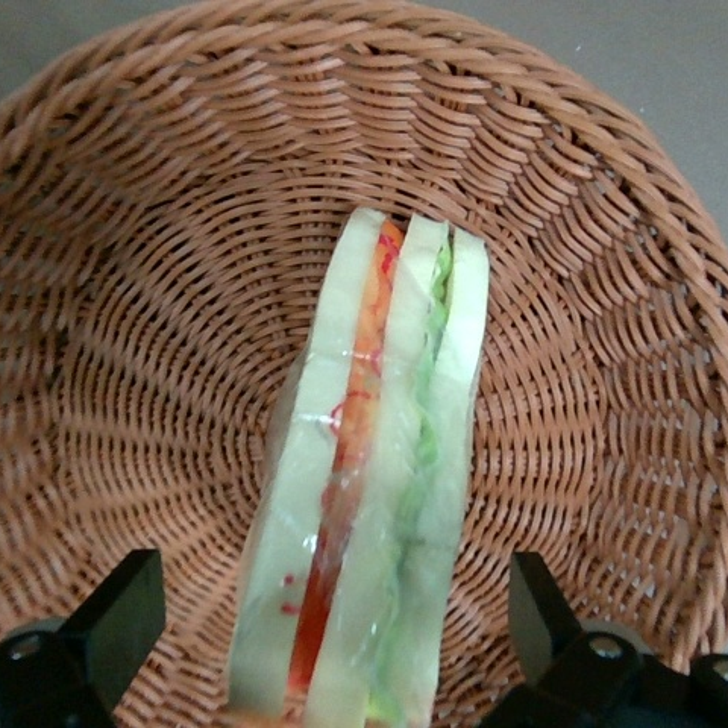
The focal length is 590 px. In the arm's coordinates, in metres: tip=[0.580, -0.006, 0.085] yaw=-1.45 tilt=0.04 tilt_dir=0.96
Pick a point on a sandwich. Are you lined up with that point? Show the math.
Sandwich: pixel (381, 486)
Going straight down, the gripper lands at: (341, 560)
Gap right in the picture ≈ 0.011 m
Gap up in the picture ≈ 0.028 m
Picture right, in the arm's axes = (cos(yaw), sin(yaw)) = (cos(-1.45), sin(-1.45)) = (0.121, -0.993)
Picture up, in the arm's axes = (-sin(yaw), cos(yaw)) = (0.993, 0.121)
Move = gap right * picture right + gap up * picture up = 0.011 * (0.121, -0.993) + 0.028 * (0.993, 0.121) = (0.029, -0.008) m
Goal = tip + move = (0.580, -0.006) + (0.029, -0.008) = (0.609, -0.014) m
Length of the move = sqrt(0.029^2 + (-0.008)^2) = 0.030 m
Lined up (within 0.02 m)? 0.030 >= 0.02, so no
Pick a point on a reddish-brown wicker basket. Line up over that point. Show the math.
Reddish-brown wicker basket: pixel (125, 304)
Going straight down, the gripper lands at: (341, 560)
Gap right in the picture ≈ -0.087 m
Gap up in the picture ≈ 0.070 m
Picture right, in the arm's axes = (cos(yaw), sin(yaw)) = (cos(-1.45), sin(-1.45)) = (0.121, -0.993)
Picture up, in the arm's axes = (-sin(yaw), cos(yaw)) = (0.993, 0.121)
Move = gap right * picture right + gap up * picture up = -0.087 * (0.121, -0.993) + 0.070 * (0.993, 0.121) = (0.059, 0.095) m
Goal = tip + move = (0.580, -0.006) + (0.059, 0.095) = (0.639, 0.089) m
Length of the move = sqrt(0.059^2 + 0.095^2) = 0.112 m
Already lined up (within 0.02 m)? 0.112 >= 0.02, so no
